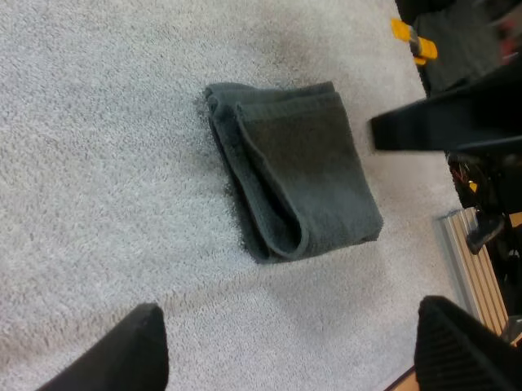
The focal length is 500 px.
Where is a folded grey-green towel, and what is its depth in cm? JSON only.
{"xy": [298, 174], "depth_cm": 40.1}
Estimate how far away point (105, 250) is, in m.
0.29
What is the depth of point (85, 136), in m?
0.30
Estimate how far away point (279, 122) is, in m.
0.41
